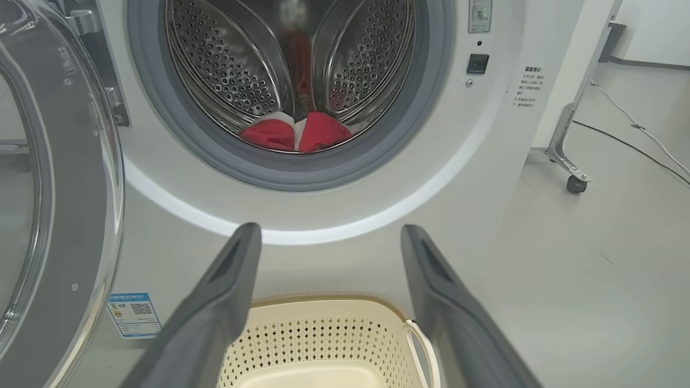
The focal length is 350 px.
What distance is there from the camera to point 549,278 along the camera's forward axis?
0.741 m

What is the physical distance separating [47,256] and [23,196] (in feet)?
0.148

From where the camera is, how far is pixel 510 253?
2.632 feet

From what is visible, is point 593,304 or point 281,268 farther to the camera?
point 593,304

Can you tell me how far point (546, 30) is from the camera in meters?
0.347

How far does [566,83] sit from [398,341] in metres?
0.936

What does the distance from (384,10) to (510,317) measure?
0.599 meters

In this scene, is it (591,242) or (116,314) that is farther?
(591,242)

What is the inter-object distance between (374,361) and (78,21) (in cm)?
53.8

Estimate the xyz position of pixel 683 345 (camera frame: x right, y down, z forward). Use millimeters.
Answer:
(621, 277, 620)

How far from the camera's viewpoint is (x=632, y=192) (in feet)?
3.547

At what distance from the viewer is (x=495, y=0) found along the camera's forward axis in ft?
1.119

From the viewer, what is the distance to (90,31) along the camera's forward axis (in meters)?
0.299

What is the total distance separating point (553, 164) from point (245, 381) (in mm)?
1174

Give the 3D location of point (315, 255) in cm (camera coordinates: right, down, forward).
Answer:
(-4.0, 8.3, 46.4)

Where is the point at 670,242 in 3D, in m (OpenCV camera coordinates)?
(0.831, 0.123, 0.883)

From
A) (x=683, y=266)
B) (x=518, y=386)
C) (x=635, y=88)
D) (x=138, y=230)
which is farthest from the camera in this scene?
(x=635, y=88)

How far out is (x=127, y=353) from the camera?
526mm

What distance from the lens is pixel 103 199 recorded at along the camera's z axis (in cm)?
23.1

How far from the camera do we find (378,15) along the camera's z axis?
62.2 centimetres

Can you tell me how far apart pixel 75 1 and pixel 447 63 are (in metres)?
0.348

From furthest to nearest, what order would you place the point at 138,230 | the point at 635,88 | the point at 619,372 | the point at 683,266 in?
the point at 635,88
the point at 683,266
the point at 619,372
the point at 138,230
